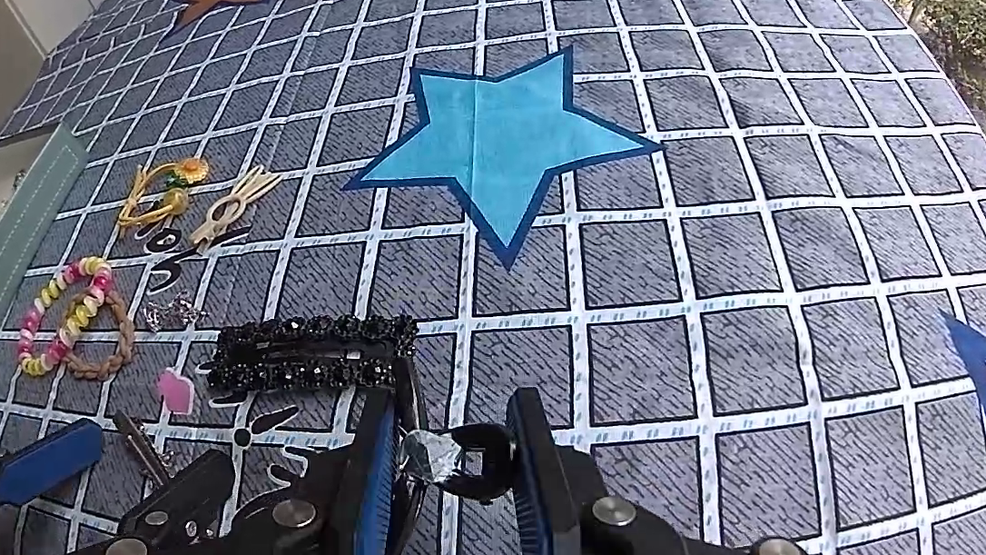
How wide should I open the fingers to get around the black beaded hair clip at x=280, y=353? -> 2.6 cm
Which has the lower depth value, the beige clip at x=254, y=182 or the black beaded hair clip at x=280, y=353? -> the black beaded hair clip
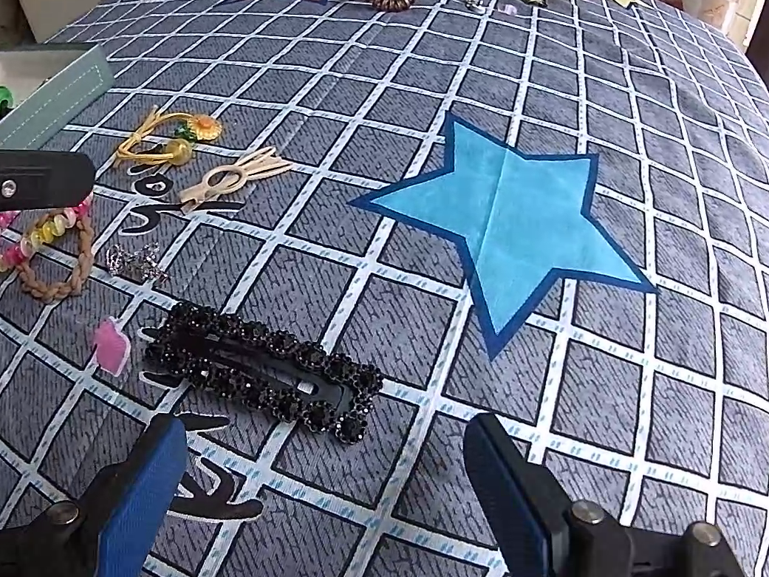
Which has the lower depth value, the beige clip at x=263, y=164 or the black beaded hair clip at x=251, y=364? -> the black beaded hair clip
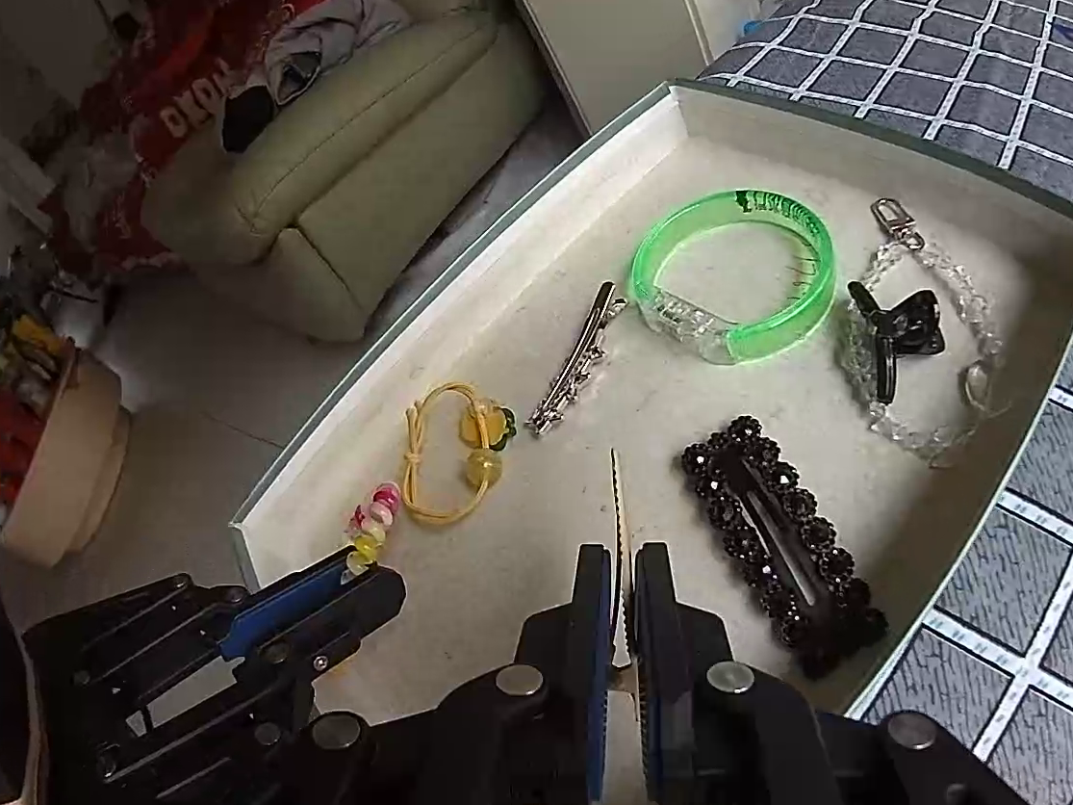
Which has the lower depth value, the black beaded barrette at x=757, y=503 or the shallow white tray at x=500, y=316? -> the black beaded barrette
